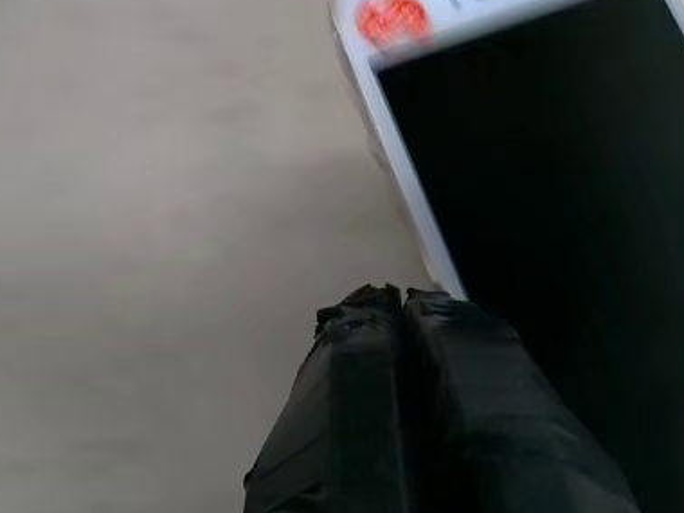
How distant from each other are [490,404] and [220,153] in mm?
81

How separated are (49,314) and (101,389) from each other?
0.057 feet

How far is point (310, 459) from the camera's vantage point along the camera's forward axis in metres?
0.062

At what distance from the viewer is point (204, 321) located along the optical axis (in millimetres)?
123

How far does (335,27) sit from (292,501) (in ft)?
0.315

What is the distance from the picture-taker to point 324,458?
2.42 inches

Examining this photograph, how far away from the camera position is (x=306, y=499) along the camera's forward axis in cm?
5.9

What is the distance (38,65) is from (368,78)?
66mm

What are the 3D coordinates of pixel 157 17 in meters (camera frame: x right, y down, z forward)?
(-0.036, -0.047, 0.138)

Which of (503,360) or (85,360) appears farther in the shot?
(85,360)

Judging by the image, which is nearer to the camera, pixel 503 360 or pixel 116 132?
pixel 503 360

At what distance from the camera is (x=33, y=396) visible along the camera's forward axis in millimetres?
123

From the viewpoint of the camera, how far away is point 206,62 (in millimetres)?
134

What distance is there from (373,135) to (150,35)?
0.049 m

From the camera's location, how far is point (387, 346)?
2.99 inches

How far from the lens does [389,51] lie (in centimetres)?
12.7

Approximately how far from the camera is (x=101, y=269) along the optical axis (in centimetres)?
12.8

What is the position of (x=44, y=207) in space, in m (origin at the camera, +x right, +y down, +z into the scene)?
(-0.056, -0.009, 0.131)

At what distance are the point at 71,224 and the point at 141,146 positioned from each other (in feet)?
0.063

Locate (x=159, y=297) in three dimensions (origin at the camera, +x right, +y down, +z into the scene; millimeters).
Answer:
(-32, 7, 125)
